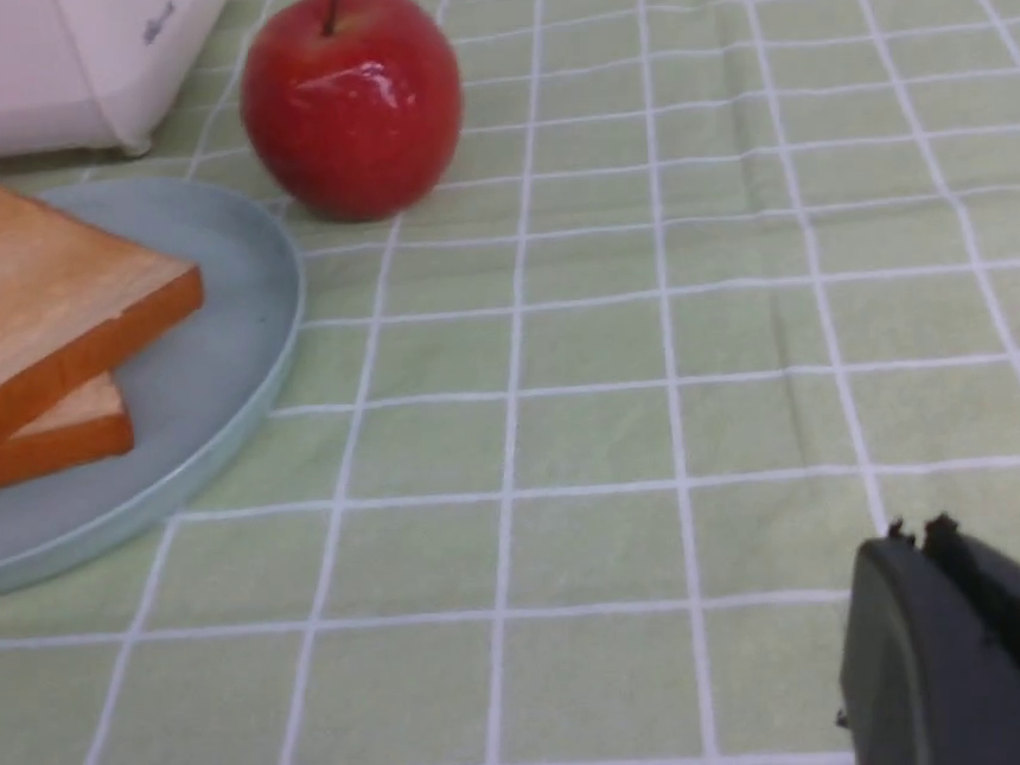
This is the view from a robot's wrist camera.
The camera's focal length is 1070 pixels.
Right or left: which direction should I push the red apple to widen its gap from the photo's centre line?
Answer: left
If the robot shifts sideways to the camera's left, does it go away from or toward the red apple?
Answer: toward
